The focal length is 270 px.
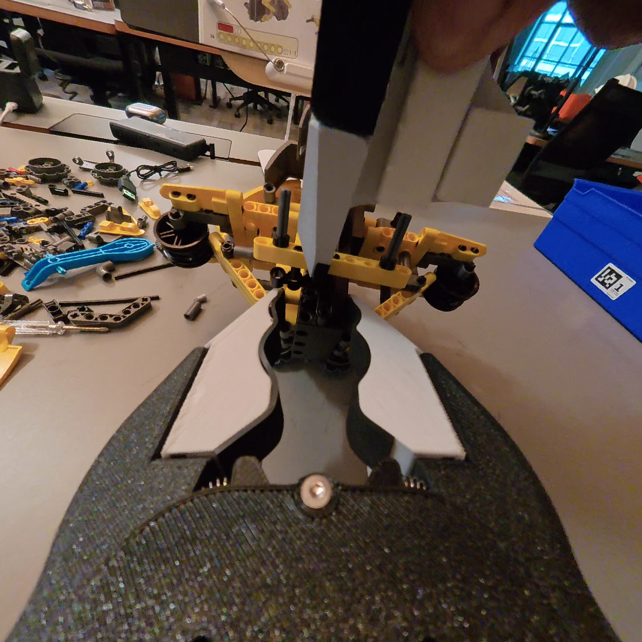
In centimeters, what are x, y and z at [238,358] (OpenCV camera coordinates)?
(-2.7, 1.3, 8.9)

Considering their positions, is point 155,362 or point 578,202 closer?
point 155,362

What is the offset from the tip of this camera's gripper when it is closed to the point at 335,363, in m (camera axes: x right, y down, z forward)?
(0.009, 0.041, 0.016)

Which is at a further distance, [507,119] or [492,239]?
[492,239]

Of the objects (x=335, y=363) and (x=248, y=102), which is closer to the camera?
(x=335, y=363)

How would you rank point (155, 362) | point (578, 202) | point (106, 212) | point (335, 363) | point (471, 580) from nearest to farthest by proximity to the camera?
point (471, 580) < point (335, 363) < point (155, 362) < point (106, 212) < point (578, 202)

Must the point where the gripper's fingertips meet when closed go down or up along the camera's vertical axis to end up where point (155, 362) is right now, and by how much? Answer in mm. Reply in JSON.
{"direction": "down", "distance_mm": 43}

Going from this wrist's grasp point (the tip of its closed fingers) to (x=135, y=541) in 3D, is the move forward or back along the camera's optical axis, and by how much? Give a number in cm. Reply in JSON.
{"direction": "back", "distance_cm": 10.7}

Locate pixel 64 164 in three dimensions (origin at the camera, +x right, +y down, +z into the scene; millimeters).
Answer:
(-301, -184, 316)

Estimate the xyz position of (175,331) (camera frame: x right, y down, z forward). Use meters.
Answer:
(-0.113, 0.008, 0.210)

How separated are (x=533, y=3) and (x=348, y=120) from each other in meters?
0.04

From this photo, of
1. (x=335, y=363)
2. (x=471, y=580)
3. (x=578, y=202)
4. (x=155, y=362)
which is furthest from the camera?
(x=578, y=202)

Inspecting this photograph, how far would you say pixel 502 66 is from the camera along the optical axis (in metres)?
0.92

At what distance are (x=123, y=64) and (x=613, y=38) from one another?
2164 millimetres

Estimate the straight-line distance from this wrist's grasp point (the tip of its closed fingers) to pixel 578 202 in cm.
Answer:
45.9

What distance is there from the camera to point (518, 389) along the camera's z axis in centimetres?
23.7

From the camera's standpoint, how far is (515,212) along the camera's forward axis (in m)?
0.56

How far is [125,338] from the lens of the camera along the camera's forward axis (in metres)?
0.20

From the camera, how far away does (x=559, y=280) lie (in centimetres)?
39.1

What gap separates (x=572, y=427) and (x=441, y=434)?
0.24 meters

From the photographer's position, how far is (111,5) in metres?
1.41

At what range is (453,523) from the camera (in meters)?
0.05

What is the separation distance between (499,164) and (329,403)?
0.534 ft

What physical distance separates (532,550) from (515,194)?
0.81 m

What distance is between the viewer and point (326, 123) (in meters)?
0.06

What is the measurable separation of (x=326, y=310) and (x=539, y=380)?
9.47 inches

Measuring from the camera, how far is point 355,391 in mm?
79
